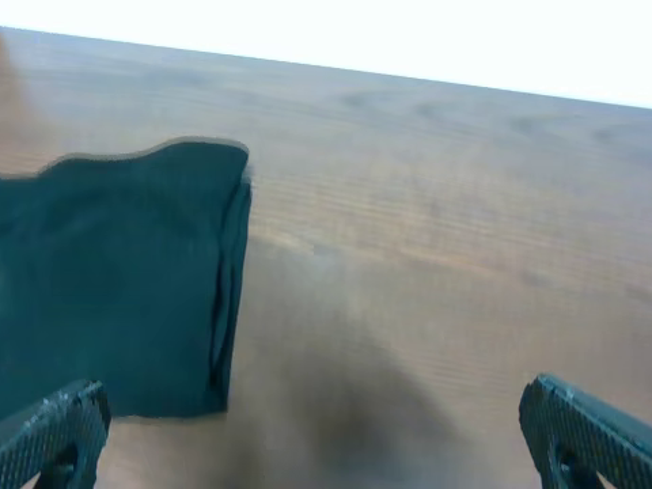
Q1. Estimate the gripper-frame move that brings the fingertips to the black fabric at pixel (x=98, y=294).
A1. Left: 12.3 cm, down: 6.2 cm, forward: 14.0 cm.

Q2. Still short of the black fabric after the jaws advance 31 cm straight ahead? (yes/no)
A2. No.

